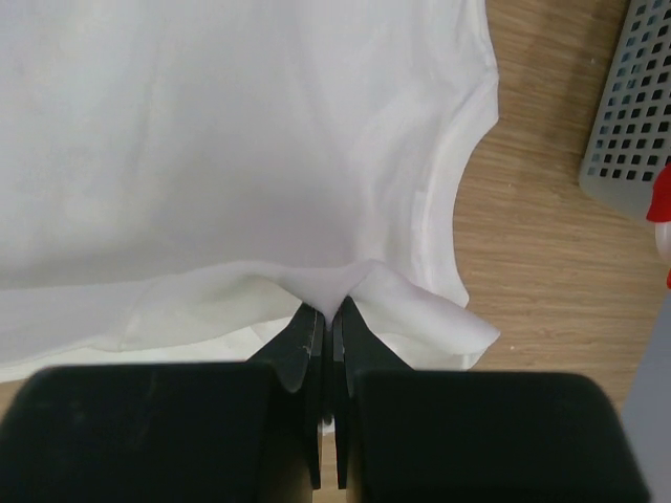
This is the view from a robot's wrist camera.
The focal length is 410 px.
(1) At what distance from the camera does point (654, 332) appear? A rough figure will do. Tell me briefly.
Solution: Point (654, 332) is at a depth of 44 centimeters.
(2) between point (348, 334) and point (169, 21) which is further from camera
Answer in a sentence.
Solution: Of point (348, 334) and point (169, 21), the camera is farther from point (169, 21).
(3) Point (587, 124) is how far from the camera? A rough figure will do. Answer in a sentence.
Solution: From the look of it, point (587, 124) is 33 centimeters from the camera.
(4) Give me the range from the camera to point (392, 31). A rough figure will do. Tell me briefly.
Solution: The distance between the lens and point (392, 31) is 26 centimeters.
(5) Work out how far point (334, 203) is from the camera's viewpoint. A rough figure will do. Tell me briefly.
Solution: The photo places point (334, 203) at a depth of 28 centimeters.
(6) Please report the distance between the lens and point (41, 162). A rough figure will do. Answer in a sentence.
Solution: The distance between the camera and point (41, 162) comes out to 22 centimeters.
